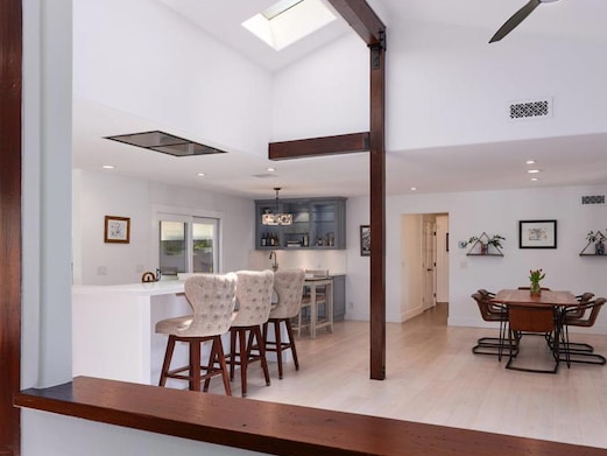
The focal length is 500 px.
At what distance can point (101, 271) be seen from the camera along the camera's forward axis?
6331 millimetres

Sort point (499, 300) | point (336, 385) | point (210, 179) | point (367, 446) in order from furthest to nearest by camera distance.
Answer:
1. point (210, 179)
2. point (499, 300)
3. point (336, 385)
4. point (367, 446)

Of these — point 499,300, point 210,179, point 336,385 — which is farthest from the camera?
point 210,179

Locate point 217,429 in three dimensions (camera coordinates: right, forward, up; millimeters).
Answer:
(-205, 1194, -481)

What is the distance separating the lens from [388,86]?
507 centimetres

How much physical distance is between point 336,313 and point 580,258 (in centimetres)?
412

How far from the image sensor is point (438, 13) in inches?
183

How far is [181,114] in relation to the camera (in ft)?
13.7

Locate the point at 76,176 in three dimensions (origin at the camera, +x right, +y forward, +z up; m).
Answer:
(-2.73, 6.10, 0.62)

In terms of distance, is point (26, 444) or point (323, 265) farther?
point (323, 265)

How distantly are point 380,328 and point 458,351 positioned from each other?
1.99m

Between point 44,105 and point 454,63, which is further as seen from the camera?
point 454,63

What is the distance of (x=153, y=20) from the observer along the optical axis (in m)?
3.86

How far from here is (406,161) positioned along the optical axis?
5616 mm

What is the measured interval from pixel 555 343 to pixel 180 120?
15.2 ft

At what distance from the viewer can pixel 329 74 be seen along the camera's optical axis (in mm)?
5380

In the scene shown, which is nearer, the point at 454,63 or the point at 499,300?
the point at 454,63

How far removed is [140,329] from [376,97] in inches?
120

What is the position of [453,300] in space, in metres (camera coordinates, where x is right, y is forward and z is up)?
(2.60, 8.57, -1.25)

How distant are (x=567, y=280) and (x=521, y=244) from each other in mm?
888

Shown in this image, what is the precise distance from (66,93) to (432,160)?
455 cm

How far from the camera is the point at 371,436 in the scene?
111 centimetres

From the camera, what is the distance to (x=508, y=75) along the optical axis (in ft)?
15.0
